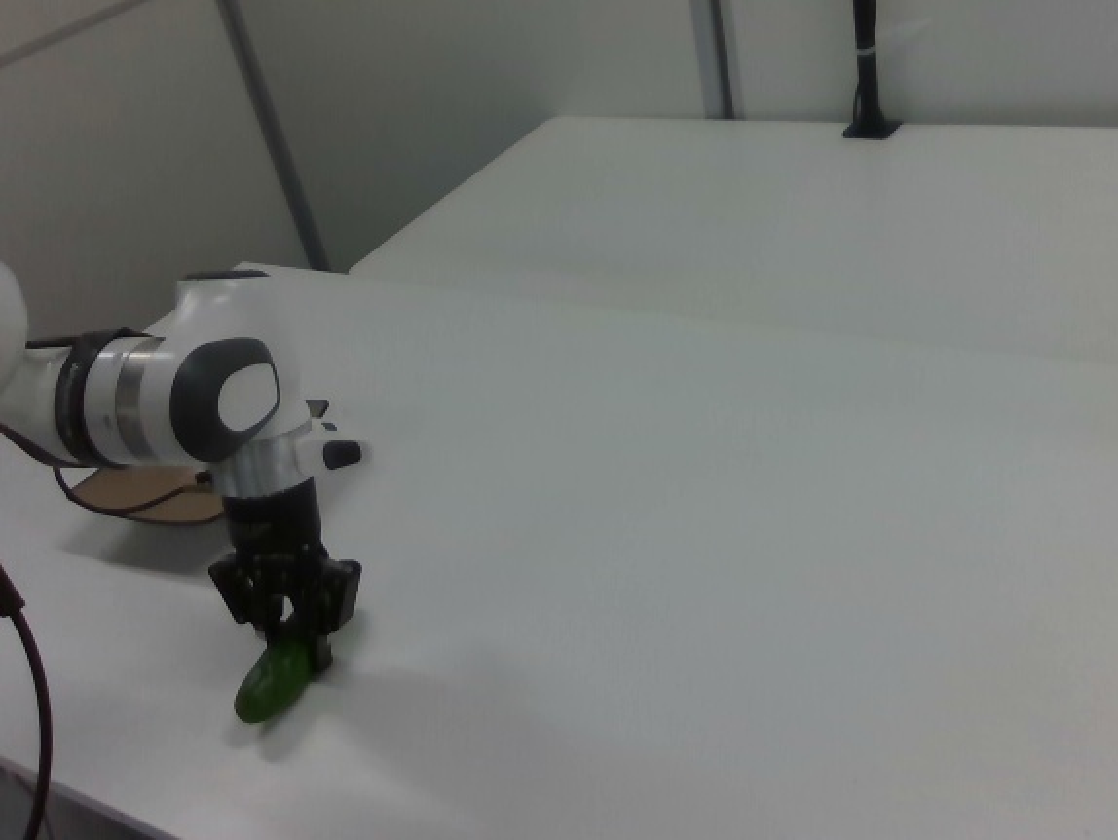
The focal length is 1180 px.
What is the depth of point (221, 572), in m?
1.029
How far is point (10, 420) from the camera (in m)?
0.831
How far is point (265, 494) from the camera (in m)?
0.968
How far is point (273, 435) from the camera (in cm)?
94.6
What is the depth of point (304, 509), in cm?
98.7
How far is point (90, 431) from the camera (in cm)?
85.3
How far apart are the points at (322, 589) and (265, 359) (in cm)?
23.7
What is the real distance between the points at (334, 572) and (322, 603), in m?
0.048
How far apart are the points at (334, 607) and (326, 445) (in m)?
0.140
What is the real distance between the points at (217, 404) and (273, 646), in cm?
29.1
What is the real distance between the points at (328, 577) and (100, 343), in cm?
27.0
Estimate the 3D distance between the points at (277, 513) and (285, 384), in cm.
10.7
